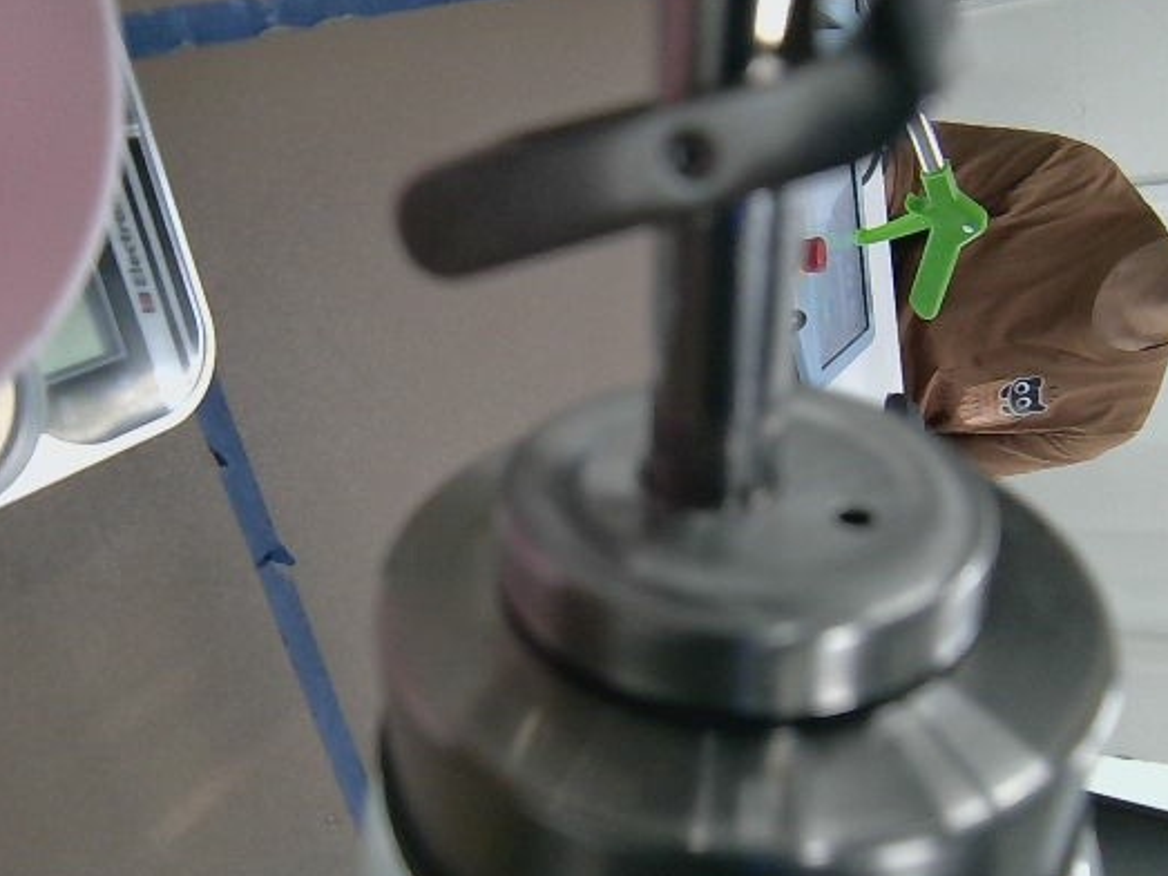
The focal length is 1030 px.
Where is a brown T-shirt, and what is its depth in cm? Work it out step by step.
Pixel: (1015, 376)
Opposite edges: (1029, 133), (1036, 468)
Span in pixels = sqrt((1036 - 1029)^2 + (468 - 133)^2) = 335 px
Physical span: about 45.5 cm
Depth = focal length * physical span / span in pixels = 1030 * 45.5 / 335 = 139.9 cm
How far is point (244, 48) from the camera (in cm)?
26.3
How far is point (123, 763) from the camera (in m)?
0.238
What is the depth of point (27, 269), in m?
0.095
